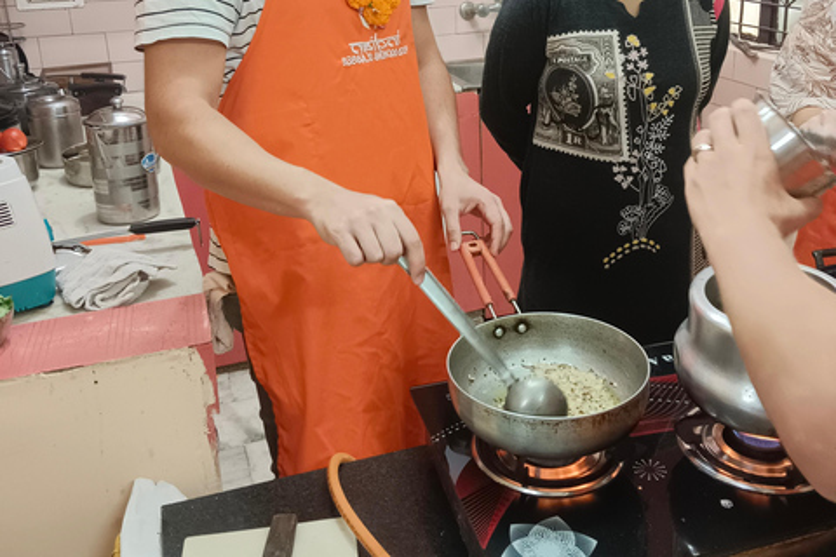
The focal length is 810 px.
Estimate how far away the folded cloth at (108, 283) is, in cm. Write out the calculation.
Edge pixels: (58, 291), (175, 266)
Real size ≈ 21.2 cm
Apparent size = √((175 − 58)² + (291 − 266)²) = 120 px
Distance = focal length × real size ÷ apparent size = 810 × 21.2 ÷ 120 = 143.1 cm
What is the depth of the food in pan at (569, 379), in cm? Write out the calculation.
Edge pixels: (518, 369), (619, 403)
Real size ≈ 14.5 cm
Apparent size = √((619 − 518)² + (403 − 369)²) = 107 px
Distance = focal length × real size ÷ apparent size = 810 × 14.5 ÷ 107 = 109.8 cm
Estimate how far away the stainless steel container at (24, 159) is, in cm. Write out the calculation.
Edge pixels: (4, 153), (35, 187)
Real size ≈ 11.8 cm
Apparent size = √((35 − 4)² + (187 − 153)²) = 46 px
Distance = focal length × real size ÷ apparent size = 810 × 11.8 ÷ 46 = 207.8 cm
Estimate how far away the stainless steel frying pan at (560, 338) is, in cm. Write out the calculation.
Edge pixels: (461, 253), (649, 376)
Real size ≈ 30.2 cm
Apparent size = √((649 − 461)² + (376 − 253)²) = 225 px
Distance = focal length × real size ÷ apparent size = 810 × 30.2 ÷ 225 = 108.7 cm
